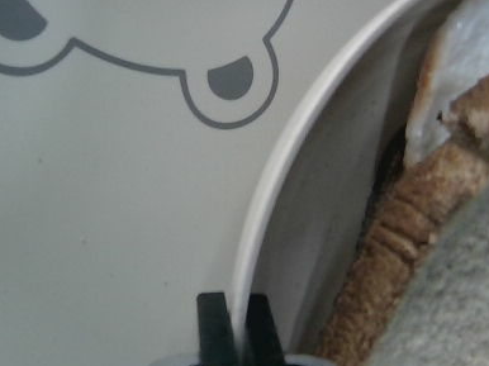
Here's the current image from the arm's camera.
Query: Is the bread at <466, 237> sitting left or right of the fingertips?
Result: Right.
